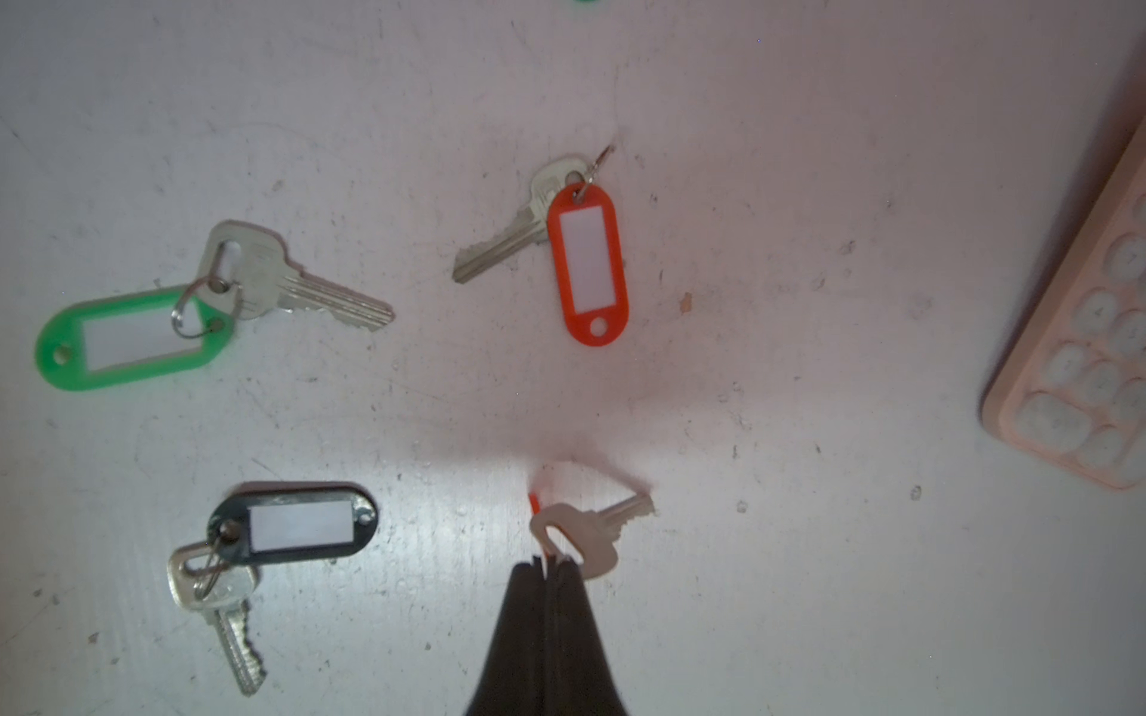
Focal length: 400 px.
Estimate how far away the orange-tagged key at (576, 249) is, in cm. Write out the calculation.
Physical size ≈ 2.2 cm
Endpoints: (553, 252), (619, 245)
Size in pixels = √((619 − 553)² + (252 − 245)²) = 66 px
Depth = focal length × physical size ÷ size in pixels = 400 × 2.2 ÷ 66 = 13.3 cm
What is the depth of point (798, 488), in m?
0.158
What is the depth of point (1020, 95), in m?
0.147
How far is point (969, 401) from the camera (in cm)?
16.3
